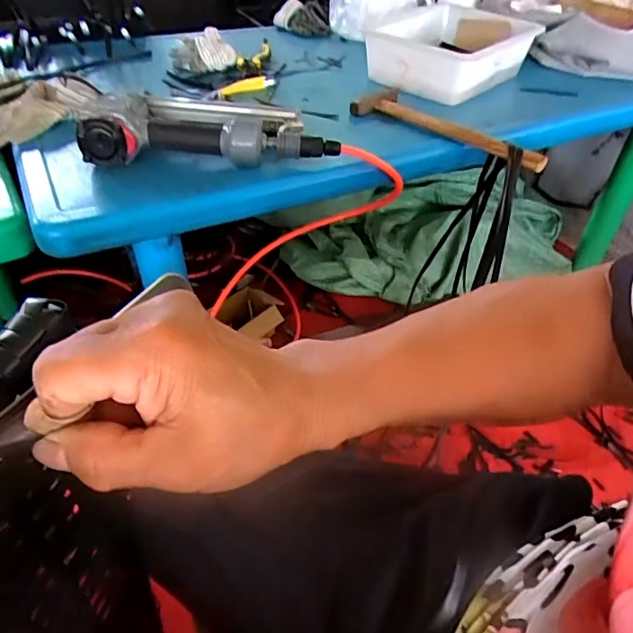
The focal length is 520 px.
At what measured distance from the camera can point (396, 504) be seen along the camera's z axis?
0.339 meters

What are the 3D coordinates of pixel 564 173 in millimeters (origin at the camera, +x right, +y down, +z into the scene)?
(646, -372, 1353)

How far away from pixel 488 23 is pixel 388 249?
1.522 feet

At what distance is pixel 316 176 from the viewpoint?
0.609 m

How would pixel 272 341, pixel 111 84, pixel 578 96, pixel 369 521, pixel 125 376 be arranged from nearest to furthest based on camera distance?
pixel 125 376 → pixel 369 521 → pixel 111 84 → pixel 578 96 → pixel 272 341

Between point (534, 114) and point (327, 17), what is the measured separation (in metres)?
0.434

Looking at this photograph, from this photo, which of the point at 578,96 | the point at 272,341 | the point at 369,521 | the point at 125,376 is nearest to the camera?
the point at 125,376

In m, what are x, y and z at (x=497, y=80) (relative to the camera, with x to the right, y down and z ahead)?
(0.296, -0.386, 0.848)

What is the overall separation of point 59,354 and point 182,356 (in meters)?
0.041

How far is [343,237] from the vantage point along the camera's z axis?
119.7 centimetres

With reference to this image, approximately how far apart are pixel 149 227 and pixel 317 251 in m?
0.703

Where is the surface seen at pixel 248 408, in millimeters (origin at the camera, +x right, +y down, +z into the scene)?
(-24, 32, 182)

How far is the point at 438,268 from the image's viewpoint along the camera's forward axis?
3.803 ft

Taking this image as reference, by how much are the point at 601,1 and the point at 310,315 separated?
31.98 inches

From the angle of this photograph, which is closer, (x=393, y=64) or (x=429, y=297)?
(x=393, y=64)

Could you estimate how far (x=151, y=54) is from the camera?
876 millimetres

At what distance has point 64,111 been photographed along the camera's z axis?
63.7 cm

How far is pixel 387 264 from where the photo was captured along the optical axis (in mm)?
1121

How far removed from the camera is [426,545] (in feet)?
1.070

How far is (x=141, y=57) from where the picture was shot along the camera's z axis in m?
0.879

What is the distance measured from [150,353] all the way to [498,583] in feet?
0.798

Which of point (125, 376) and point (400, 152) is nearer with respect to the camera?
point (125, 376)

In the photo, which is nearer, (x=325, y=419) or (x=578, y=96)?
(x=325, y=419)
